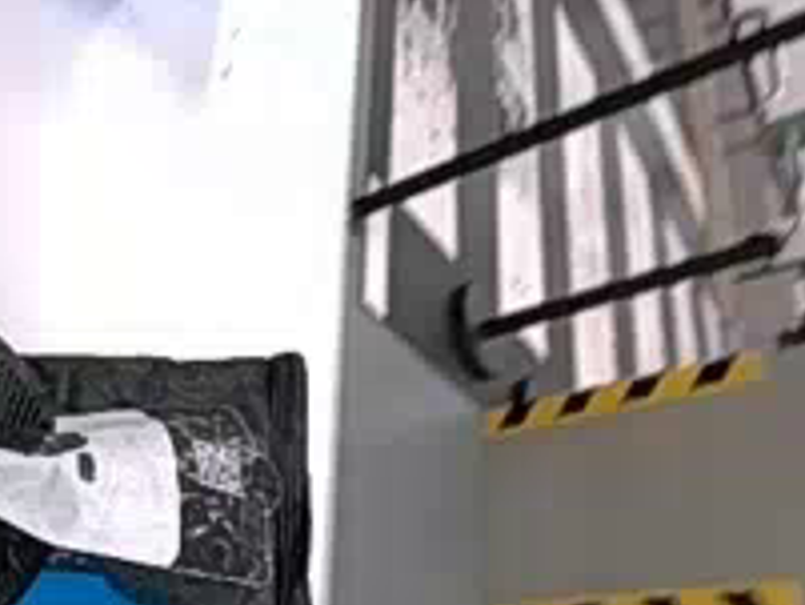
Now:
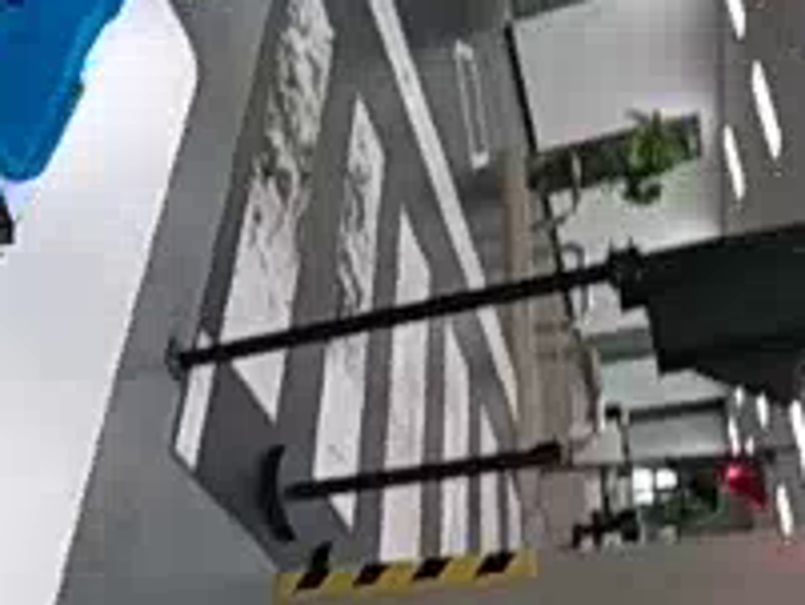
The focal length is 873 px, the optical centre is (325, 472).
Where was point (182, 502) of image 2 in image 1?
[381, 352]
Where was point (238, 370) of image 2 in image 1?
[412, 211]
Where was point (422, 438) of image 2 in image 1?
[605, 258]
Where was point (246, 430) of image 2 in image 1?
[428, 272]
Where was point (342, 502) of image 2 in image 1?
[533, 335]
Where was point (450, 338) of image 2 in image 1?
[624, 143]
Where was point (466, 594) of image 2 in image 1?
[685, 408]
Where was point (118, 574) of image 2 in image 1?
hidden
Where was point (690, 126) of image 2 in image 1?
out of view
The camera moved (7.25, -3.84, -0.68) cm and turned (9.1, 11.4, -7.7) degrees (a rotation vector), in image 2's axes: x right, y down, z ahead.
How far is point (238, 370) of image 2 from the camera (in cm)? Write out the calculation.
In image 1: (412, 211)
Lens distortion: small
With the camera's turn undone = (412, 211) rotated by (-9.1, -11.4, 7.7) degrees = (262, 359)
Disparity in x = 262 - 238 = 24 px
Pixels from centre = 262 - 325 = -63 px
Depth = (focal length * move right - pixels from centre * move ahead) / disparity = (873 * 7.25 - (-63) * (-0.68)) / 24 = (6329.25 - 42.84) / 24 = 6286.41 / 24 = 261.9 cm
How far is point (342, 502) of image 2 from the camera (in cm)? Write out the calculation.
In image 1: (533, 335)
Lens distortion: small
With the camera's turn undone = (533, 335) rotated by (-9.1, -11.4, 7.7) degrees = (361, 493)
Disparity in x = 361 - 342 = 19 px
Pixels from centre = 361 - 325 = 36 px
Depth = (focal length * move right - pixels from centre * move ahead) / disparity = (873 * 7.25 - 36 * (-0.68)) / 19 = (6329.25 - (-24.48)) / 19 = 6353.73 / 19 = 334.4 cm
